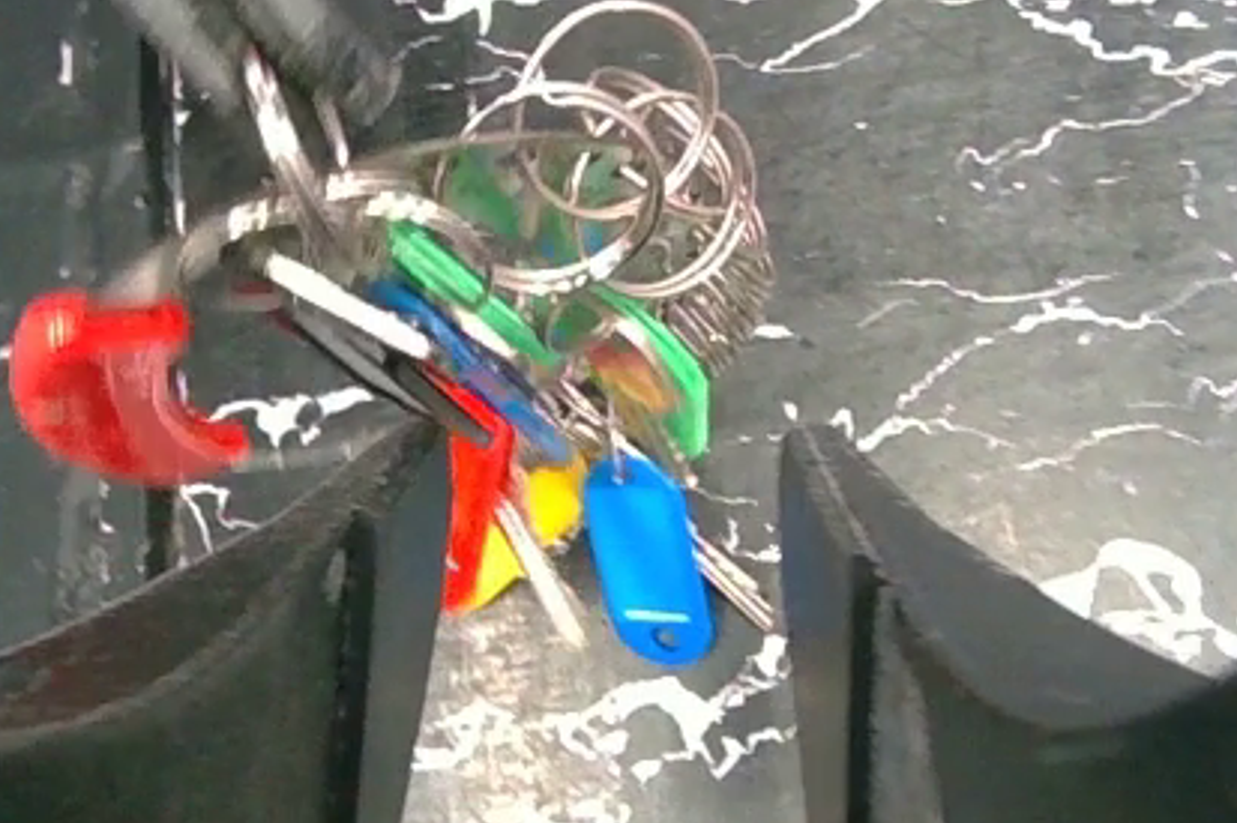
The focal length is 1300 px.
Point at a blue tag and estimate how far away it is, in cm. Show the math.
Pixel: (633, 504)
Opposite edges: (596, 572), (692, 549)
Size in the image = √((692 - 596)² + (572 - 549)²) = 99 px
Physical size ≈ 2.0 cm
Depth = focal length · physical size / size in the image = 1300 · 2.0 / 99 = 26.3 cm
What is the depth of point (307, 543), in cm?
10.2
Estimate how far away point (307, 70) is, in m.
0.104
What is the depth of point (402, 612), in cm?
12.7
